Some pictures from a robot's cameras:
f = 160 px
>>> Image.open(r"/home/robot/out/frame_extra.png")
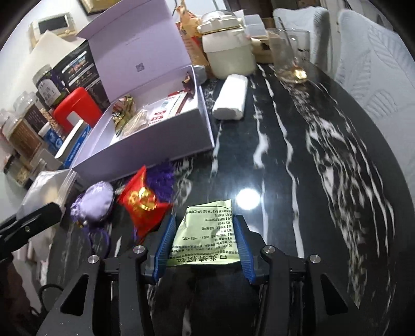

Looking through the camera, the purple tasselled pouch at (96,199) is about 17 centimetres away.
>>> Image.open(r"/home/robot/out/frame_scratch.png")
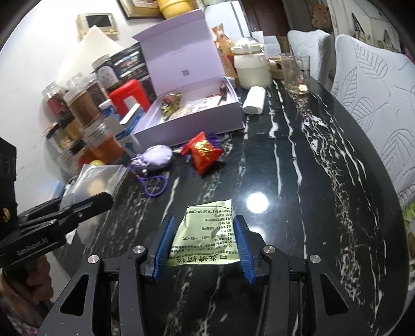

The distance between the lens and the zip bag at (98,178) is 15 centimetres.
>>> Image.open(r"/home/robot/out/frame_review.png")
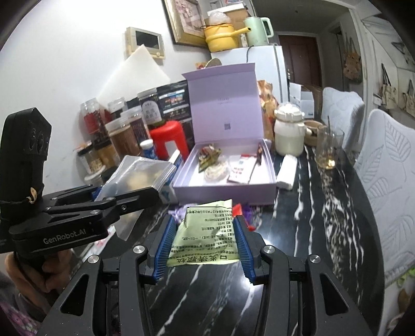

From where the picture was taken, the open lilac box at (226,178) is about 42 centimetres away.
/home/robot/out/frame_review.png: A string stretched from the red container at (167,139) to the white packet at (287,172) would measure 32 centimetres.
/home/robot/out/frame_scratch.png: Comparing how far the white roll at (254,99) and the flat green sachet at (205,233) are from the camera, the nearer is the flat green sachet.
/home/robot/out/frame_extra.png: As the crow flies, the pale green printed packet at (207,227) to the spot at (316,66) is 46 centimetres.
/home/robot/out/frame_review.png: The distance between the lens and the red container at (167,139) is 42 centimetres.
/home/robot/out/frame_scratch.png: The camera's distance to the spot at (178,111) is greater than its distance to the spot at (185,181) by 14 centimetres.
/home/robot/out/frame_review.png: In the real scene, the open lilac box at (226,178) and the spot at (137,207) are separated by 32 centimetres, point to point.
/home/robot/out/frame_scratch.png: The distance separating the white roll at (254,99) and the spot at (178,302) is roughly 39 centimetres.
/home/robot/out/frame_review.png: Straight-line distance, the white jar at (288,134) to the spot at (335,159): 16 centimetres.
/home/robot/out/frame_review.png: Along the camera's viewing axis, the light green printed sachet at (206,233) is 10 centimetres out.
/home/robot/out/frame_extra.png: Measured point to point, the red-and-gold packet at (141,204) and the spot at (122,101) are 25 centimetres apart.
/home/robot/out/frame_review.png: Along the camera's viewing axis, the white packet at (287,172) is 36 centimetres out.
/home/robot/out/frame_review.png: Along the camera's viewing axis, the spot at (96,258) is 6 centimetres out.
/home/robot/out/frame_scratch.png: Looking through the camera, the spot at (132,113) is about 32 centimetres away.
